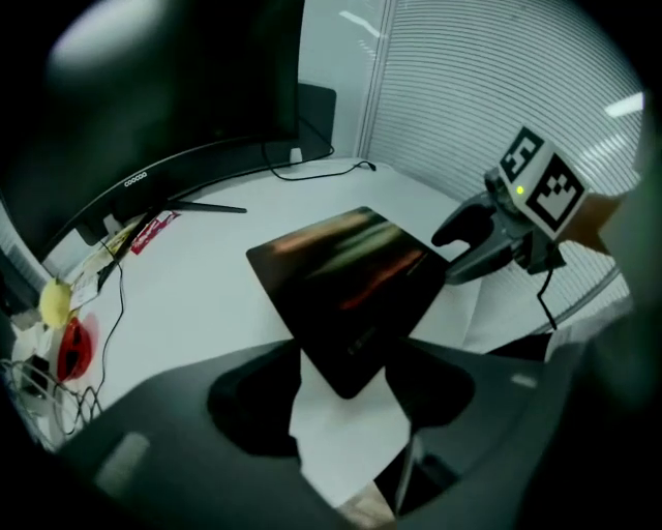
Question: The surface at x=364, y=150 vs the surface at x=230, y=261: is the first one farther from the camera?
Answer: Yes.

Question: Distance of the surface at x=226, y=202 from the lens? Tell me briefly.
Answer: Estimated at 27.1 cm.

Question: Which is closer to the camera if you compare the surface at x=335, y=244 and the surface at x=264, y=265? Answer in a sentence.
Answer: That would be the surface at x=264, y=265.

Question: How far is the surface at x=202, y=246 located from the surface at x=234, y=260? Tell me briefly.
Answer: Roughly 6.9 cm in a straight line.

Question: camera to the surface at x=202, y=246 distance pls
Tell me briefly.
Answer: About 18.8 cm from the camera.

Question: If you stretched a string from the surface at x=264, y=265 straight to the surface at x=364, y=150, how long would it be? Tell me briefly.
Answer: 70.9 cm or so.

